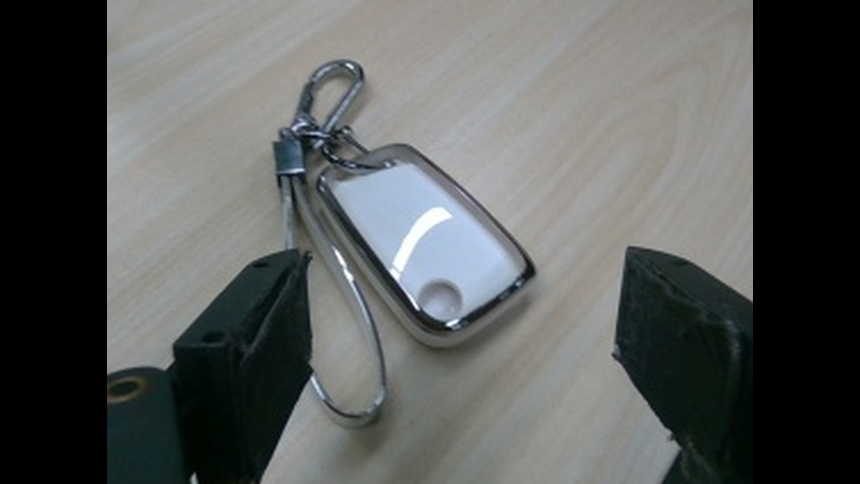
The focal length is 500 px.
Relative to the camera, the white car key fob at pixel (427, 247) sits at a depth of 14.9 cm.
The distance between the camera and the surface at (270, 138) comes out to 18.0 cm.
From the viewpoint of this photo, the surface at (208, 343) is 6.6 cm away.
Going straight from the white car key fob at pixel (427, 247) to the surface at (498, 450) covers 6.0 cm.
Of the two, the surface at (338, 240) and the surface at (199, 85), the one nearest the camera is the surface at (338, 240).
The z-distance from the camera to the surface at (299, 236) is 16.2 cm.
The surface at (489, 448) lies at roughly 13.3 cm from the camera.
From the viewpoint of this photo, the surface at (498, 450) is 13.3 cm away.
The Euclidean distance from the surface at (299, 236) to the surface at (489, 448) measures 8.7 cm.
